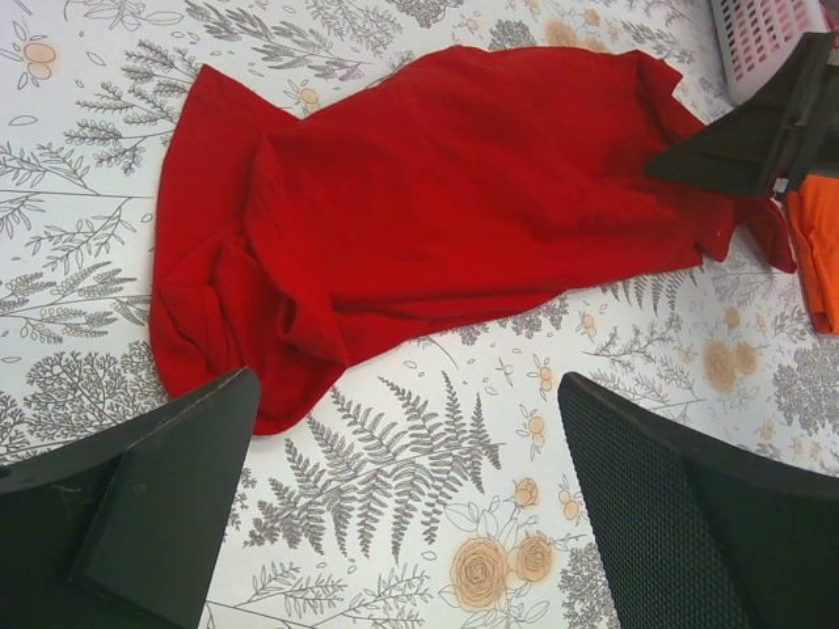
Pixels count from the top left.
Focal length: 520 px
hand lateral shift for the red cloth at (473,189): Right: 0.04 meters
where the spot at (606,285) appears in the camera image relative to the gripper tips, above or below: Above
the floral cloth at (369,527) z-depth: 0.28 meters
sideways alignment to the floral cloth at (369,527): Left: 0.02 meters
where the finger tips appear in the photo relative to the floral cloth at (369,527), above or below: Above
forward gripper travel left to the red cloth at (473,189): 0.20 meters
